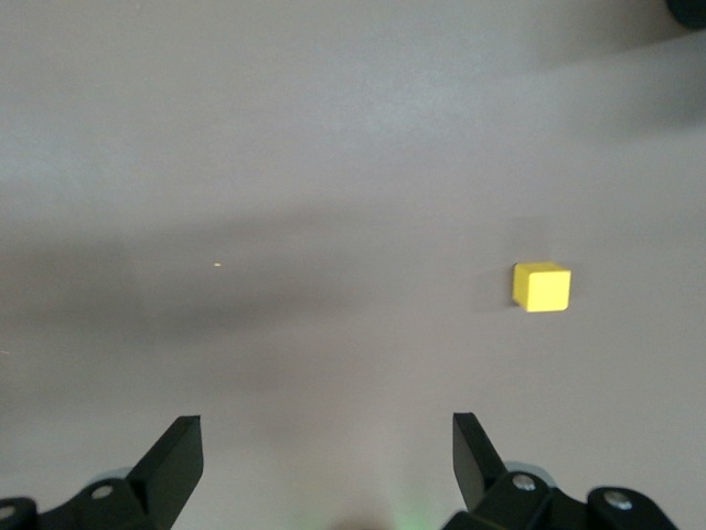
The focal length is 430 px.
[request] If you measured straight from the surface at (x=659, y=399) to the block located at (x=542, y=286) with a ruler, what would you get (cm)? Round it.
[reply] 29 cm
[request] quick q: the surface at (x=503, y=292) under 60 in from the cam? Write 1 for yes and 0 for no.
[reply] 1
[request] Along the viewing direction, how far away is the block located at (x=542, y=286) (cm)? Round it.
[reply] 51 cm
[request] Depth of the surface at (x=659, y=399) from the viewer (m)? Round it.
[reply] 0.61 m
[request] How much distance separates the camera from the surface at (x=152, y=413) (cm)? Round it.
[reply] 60 cm
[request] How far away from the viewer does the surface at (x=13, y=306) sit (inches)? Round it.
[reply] 22 in
